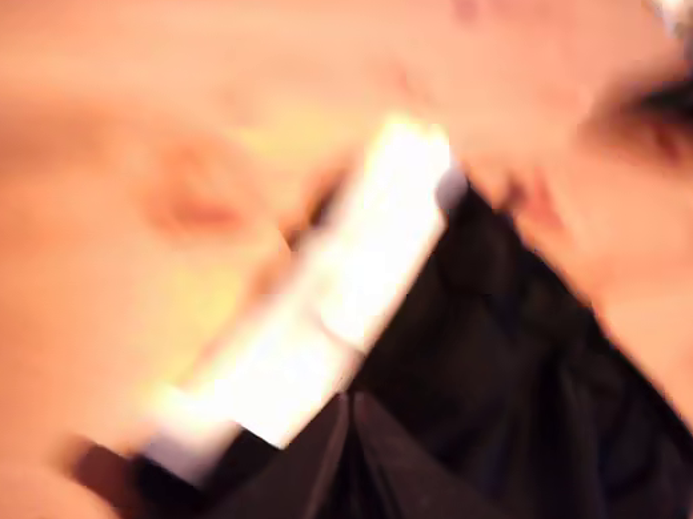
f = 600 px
Q: Where along the depth axis is the point at x=387, y=507, counting from the camera? Report lengths in cm. Just the number.
A: 8.8
Q: Is the point at x=368, y=69 farther from the camera than the point at x=669, y=47?
A: No
Q: Looking at this photo, is the point at x=64, y=248 farther from the camera than the point at x=505, y=341?
A: No
Q: The point at x=679, y=309 vs the point at x=233, y=185: is the first one farther from the camera?
A: Yes
